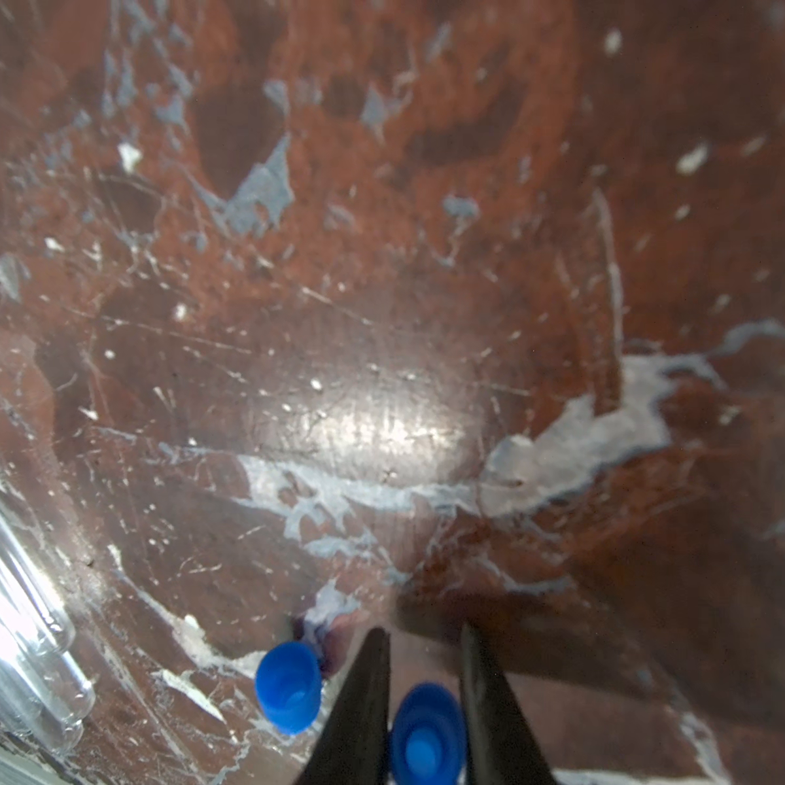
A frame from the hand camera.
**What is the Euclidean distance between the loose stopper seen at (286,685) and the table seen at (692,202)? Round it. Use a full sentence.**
The table lies at a distance from the loose stopper of about 12cm.

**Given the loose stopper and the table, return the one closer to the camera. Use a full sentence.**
Between the table and the loose stopper, the nearer to the camera turns out to be the table.

